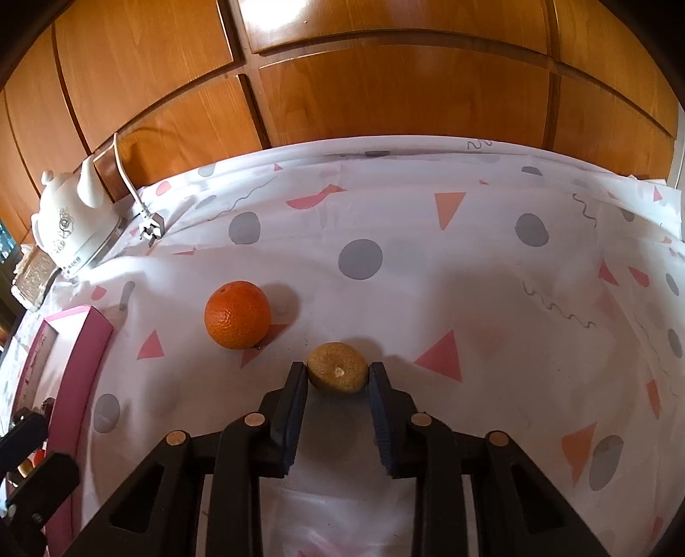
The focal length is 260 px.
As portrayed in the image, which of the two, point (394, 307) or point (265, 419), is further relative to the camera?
point (394, 307)

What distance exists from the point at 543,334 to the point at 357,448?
121 mm

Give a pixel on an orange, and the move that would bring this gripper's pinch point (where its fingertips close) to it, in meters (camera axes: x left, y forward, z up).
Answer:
[238, 315], offset (0.052, 0.001, 0.028)

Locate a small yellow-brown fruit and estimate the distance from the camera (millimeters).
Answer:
(338, 369), 112 millimeters

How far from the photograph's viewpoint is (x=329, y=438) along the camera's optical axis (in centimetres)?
11.0

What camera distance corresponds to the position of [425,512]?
0.043 metres

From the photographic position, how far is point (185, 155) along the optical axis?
0.312 meters

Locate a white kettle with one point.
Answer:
[71,223]

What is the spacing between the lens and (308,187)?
244 mm

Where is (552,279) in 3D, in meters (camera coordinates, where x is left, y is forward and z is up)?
(-0.150, 0.137, 0.013)

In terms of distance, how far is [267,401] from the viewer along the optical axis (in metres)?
0.090

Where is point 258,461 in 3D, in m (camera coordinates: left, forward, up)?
(0.023, 0.064, -0.048)

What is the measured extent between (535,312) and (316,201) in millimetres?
173

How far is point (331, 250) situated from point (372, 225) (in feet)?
0.116

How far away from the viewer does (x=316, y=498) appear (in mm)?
92

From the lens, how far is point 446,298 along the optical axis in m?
0.146

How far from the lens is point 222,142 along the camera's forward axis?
29.9 cm

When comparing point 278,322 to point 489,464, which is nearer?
point 489,464

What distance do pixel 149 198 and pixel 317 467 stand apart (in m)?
0.431

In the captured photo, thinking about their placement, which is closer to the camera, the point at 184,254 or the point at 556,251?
the point at 556,251
